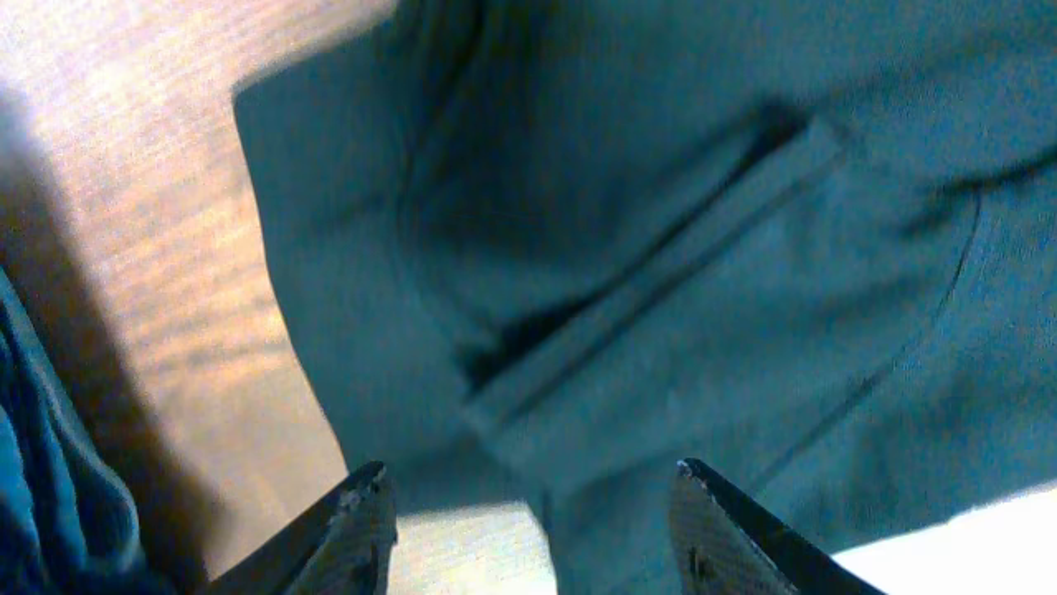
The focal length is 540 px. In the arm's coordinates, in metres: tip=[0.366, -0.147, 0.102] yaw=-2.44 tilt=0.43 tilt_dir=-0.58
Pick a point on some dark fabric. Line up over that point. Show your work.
Dark fabric: at (658, 228)
Going straight down, the gripper lands at: (564, 381)
Gap right in the image ~ 0.032 m
Gap up in the image ~ 0.054 m
Image right, in the arm's axes = (cos(yaw), sin(yaw)) = (cos(-2.44), sin(-2.44)) = (-0.764, -0.645)
Image up, in the arm's axes = (-sin(yaw), cos(yaw)) = (0.645, -0.764)
Move = gap right * image right + gap up * image up = 0.032 * (-0.764, -0.645) + 0.054 * (0.645, -0.764) = (0.010, -0.062) m
Target = tip + move = (0.366, -0.147) + (0.010, -0.062) = (0.376, -0.209) m
Length of the move = sqrt(0.010**2 + (-0.062)**2) = 0.063 m
Lined up before the move (within 0.02 m)? 0.063 >= 0.02, so no
